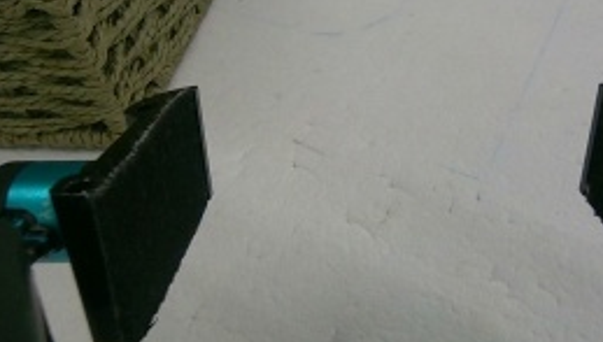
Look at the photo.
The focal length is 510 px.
Input: Determine the distance from the surface at (401, 70) to the surface at (457, 115). A rough figure will do. Tell me briefly.
Output: 3 centimetres
Input: Is the surface at (213, 291) nearer the camera than the surface at (401, 70), or is it the reverse? Answer in a sentence.
Output: I'd say the surface at (213, 291).
Input: Along the viewing direction, how far away is the surface at (168, 68)? A rough figure will do. Answer in a sentence.
Output: The depth is 21 centimetres.
Input: Is the surface at (457, 115) located more distant from the camera compared to the surface at (68, 8)? True or false?
Output: true
